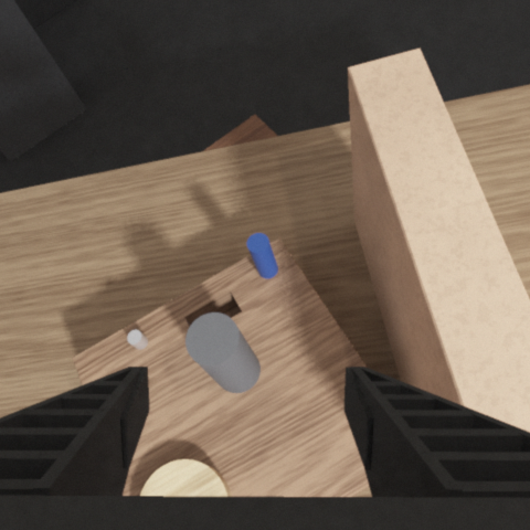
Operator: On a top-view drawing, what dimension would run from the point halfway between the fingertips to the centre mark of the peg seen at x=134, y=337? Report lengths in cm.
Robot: 13.9 cm
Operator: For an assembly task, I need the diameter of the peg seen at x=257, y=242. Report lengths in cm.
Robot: 1.4 cm
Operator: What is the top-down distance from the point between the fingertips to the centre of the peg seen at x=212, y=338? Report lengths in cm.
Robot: 7.4 cm
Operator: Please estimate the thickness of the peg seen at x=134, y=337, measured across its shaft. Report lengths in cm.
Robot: 1.0 cm
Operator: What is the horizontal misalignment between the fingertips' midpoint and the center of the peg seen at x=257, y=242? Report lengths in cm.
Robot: 13.1 cm
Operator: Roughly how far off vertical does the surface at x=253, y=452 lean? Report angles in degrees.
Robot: 90°
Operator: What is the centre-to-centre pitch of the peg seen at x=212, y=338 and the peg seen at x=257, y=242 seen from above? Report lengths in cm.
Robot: 7.3 cm
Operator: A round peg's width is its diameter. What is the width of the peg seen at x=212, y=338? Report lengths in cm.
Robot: 3.0 cm
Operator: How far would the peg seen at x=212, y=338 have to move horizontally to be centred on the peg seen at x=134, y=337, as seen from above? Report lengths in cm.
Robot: 7.2 cm
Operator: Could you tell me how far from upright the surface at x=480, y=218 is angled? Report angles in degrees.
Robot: 90°
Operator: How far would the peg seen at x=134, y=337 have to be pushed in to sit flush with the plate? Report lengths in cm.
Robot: 1.2 cm
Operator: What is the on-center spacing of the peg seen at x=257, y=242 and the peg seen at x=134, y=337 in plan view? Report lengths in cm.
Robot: 10.1 cm
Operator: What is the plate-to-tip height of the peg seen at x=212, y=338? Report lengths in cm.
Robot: 6.5 cm
